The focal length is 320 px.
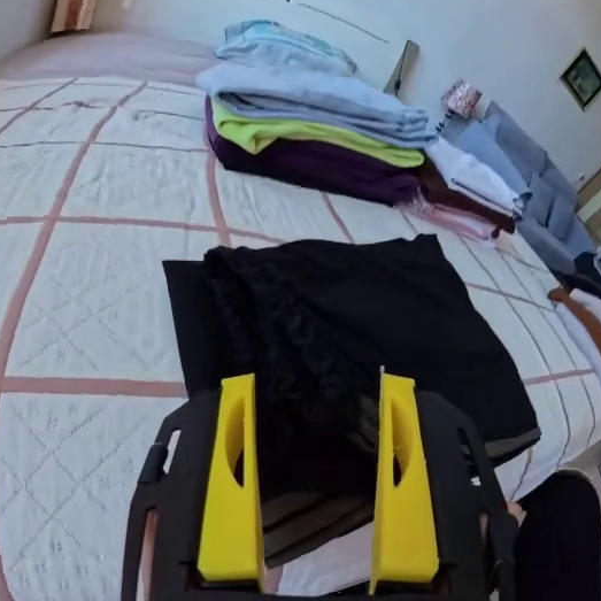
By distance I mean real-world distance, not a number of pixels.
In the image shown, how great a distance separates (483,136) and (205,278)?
3.219 meters

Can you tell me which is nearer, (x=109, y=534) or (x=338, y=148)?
(x=109, y=534)

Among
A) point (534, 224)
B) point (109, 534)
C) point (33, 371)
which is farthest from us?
point (534, 224)

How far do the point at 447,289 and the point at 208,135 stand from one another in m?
0.592

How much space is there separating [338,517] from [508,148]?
12.076ft

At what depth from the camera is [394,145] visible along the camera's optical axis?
0.695 meters

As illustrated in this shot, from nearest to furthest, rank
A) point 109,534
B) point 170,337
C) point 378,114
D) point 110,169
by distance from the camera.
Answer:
point 109,534, point 170,337, point 110,169, point 378,114

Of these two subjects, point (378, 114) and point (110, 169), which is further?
point (378, 114)

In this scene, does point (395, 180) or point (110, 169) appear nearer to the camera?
point (110, 169)

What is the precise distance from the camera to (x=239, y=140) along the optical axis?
1.801 feet

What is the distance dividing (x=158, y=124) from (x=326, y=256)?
531mm

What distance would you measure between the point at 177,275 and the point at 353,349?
217 millimetres

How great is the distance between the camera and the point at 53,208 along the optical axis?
37.8cm

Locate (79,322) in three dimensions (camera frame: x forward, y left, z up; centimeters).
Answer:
(27.6, 21.5, -1.0)

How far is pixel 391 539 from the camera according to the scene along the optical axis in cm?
5.6

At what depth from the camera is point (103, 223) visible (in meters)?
0.389

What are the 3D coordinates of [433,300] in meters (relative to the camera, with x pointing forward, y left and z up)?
(0.505, -0.216, 0.007)

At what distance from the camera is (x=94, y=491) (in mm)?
188

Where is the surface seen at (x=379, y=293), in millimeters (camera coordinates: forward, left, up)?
(458, -112, 12)

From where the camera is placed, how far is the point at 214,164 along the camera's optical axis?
58.7 cm

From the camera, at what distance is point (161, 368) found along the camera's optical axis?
27.8 centimetres

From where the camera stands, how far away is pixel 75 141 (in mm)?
512

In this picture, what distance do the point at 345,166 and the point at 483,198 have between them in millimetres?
433
